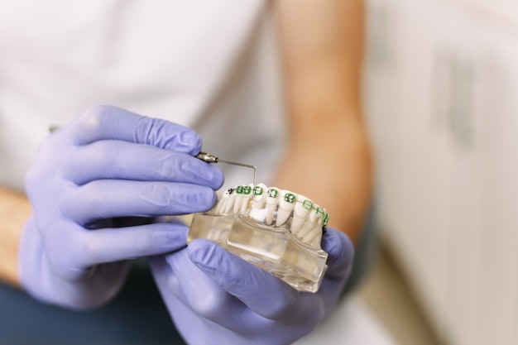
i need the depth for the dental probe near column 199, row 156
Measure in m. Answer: About 0.684 metres from the camera.
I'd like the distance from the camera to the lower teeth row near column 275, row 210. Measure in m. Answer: It's roughly 0.646 metres from the lens.
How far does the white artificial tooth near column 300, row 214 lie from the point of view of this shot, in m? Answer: It's roughly 0.644 metres from the lens.
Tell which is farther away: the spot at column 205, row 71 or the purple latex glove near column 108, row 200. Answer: My answer is the spot at column 205, row 71.
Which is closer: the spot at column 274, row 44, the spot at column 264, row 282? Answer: The spot at column 264, row 282, I think.
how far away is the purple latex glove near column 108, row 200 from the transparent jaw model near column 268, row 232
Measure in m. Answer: My estimate is 0.108 metres.
